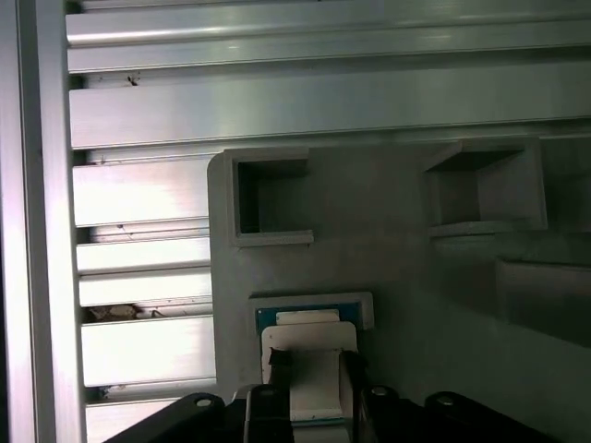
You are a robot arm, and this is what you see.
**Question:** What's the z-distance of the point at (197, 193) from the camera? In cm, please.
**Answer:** Approx. 18.5 centimetres.

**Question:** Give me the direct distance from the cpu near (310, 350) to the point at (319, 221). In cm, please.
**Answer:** Approx. 6.1 centimetres.

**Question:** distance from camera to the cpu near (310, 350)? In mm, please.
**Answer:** Approx. 163 millimetres.

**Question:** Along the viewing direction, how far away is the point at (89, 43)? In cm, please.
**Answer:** Approx. 18.9 centimetres.

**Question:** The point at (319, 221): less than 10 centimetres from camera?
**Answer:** No.

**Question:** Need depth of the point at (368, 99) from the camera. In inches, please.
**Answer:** Approx. 7.5 inches.

